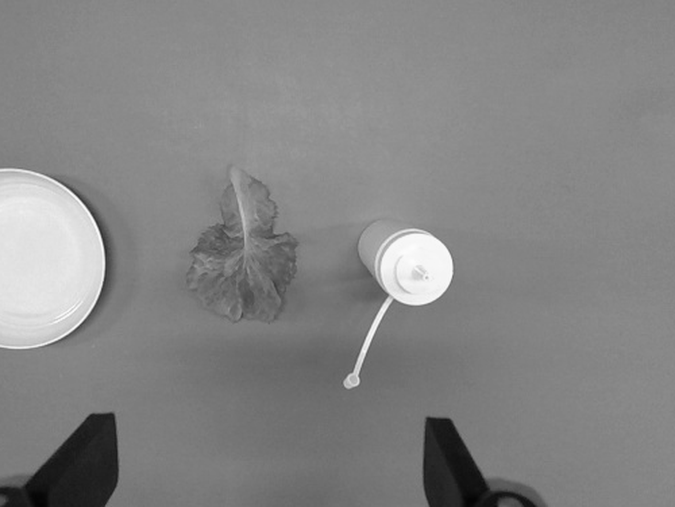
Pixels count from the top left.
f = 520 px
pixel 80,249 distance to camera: 0.570 m
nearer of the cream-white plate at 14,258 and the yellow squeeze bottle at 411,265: the yellow squeeze bottle
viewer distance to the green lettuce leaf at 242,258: 0.576 m
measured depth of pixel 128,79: 0.558 m
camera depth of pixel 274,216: 0.580 m
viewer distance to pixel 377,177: 0.592 m
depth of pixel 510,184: 0.604 m
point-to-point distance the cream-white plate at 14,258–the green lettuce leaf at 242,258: 0.258 m
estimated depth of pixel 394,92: 0.582 m
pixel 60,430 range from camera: 0.599 m
